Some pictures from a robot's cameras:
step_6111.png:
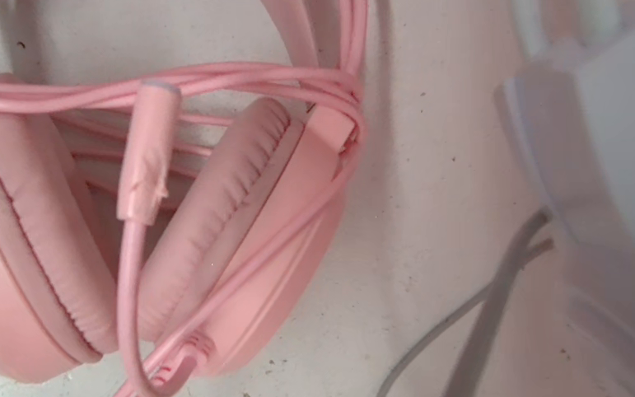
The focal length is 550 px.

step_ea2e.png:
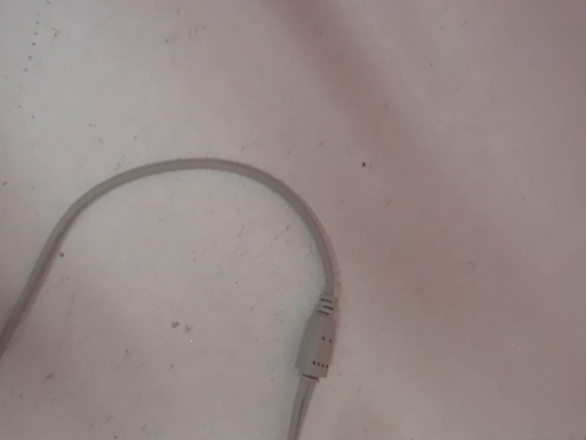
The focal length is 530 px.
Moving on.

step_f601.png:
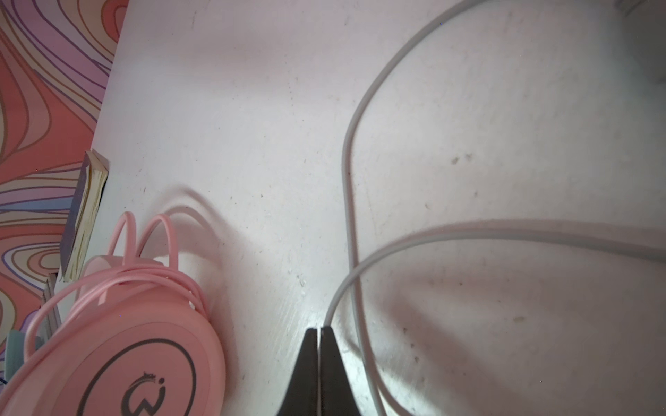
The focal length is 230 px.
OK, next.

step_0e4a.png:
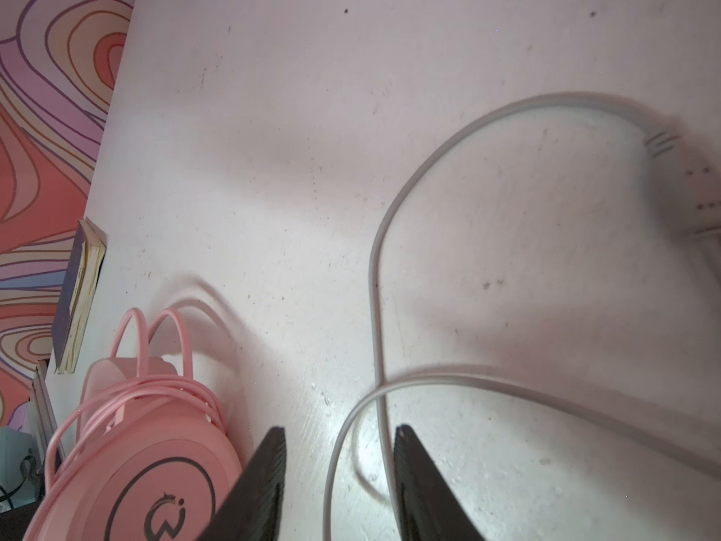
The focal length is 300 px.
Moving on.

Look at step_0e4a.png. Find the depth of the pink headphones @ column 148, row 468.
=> 15.5 centimeters
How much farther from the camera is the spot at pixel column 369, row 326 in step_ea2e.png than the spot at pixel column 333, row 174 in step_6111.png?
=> 5.0 centimeters
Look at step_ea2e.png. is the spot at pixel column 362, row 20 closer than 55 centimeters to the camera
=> yes
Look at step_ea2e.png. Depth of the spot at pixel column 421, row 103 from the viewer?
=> 25.6 centimeters
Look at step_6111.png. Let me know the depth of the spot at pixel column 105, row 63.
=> 24.6 centimeters
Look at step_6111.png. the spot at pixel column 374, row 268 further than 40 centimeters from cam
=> no
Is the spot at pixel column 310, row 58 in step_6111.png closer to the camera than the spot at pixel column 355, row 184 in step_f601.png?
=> no
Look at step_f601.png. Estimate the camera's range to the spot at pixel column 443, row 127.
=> 11.1 centimeters
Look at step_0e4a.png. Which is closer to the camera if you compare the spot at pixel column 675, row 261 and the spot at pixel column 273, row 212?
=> the spot at pixel column 675, row 261
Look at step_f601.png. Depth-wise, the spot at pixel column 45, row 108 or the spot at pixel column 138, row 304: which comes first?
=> the spot at pixel column 138, row 304
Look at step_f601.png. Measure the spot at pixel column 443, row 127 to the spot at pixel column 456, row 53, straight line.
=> 3.4 centimeters
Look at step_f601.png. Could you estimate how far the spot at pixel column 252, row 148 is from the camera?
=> 18.7 centimeters
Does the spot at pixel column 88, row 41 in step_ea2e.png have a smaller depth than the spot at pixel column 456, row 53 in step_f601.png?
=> no
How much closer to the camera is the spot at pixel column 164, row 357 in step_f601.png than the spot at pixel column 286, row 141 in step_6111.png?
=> 5.2 centimeters
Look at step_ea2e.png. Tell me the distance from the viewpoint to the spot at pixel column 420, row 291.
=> 24.9 centimeters
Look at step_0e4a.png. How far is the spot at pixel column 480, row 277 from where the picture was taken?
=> 13.6 centimeters
